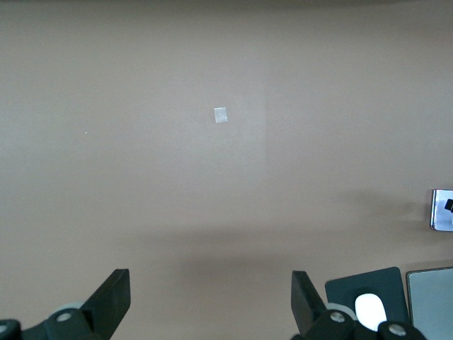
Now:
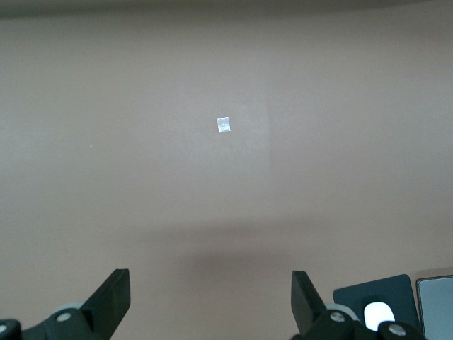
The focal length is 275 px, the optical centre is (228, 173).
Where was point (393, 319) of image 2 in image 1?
[383, 310]
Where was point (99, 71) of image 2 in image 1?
[96, 58]
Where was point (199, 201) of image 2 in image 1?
[195, 191]
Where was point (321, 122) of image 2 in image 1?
[317, 115]
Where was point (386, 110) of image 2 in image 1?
[381, 105]
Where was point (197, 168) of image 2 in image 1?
[193, 157]
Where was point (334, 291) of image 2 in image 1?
[326, 283]
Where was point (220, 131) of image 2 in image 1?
[217, 121]
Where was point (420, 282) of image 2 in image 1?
[409, 275]
